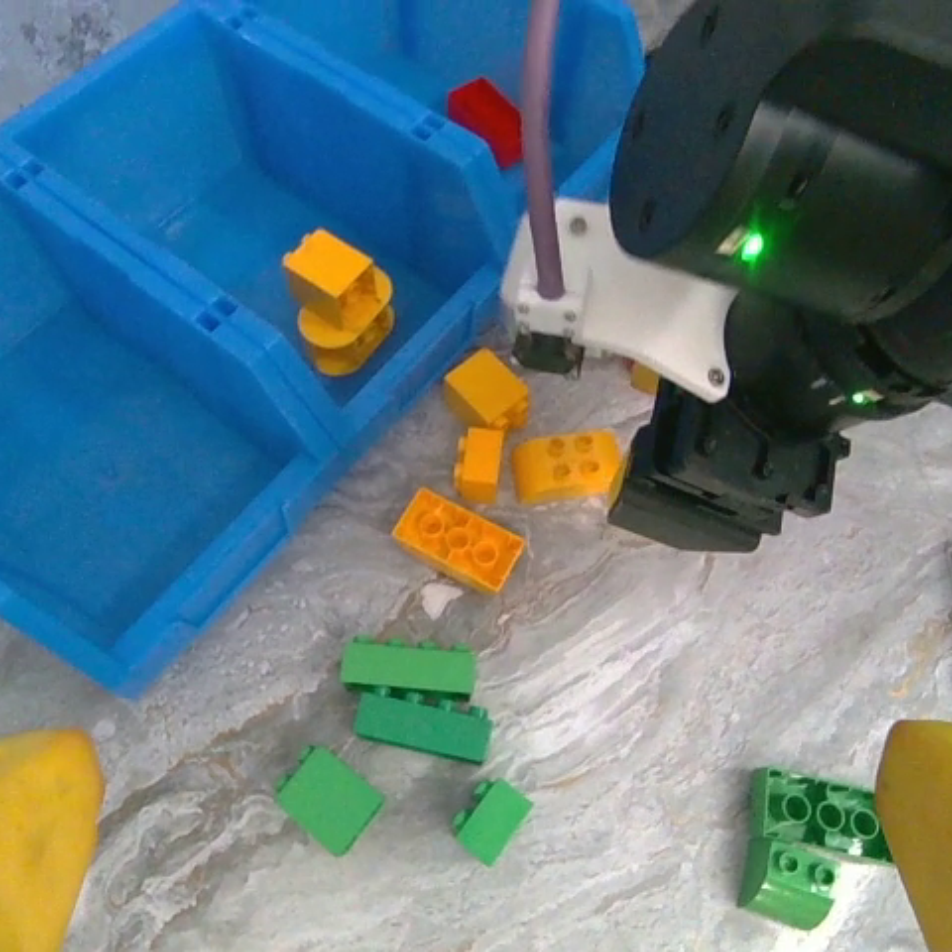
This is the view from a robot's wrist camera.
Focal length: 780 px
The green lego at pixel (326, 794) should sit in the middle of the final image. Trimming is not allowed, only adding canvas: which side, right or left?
left
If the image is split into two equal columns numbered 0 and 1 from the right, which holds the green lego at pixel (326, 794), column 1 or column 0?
column 1
